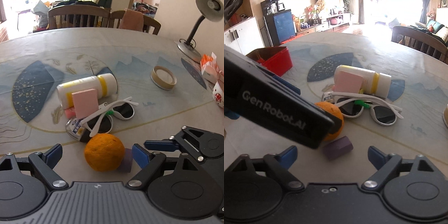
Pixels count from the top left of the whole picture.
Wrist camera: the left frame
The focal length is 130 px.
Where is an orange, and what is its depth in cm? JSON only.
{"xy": [103, 152], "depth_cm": 15.0}
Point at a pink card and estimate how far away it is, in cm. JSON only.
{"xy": [85, 102], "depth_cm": 20.3}
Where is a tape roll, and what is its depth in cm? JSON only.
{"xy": [163, 77], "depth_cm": 30.8}
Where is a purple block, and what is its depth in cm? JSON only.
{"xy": [126, 161], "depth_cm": 18.5}
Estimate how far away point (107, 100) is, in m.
0.259
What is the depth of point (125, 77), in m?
0.307
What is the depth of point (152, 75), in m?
0.316
